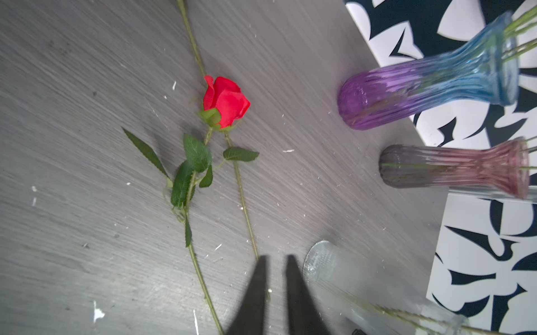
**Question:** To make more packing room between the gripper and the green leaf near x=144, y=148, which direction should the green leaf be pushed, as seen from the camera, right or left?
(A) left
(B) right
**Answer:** (A) left

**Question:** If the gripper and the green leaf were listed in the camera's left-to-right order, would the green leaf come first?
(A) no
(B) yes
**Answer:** (B) yes

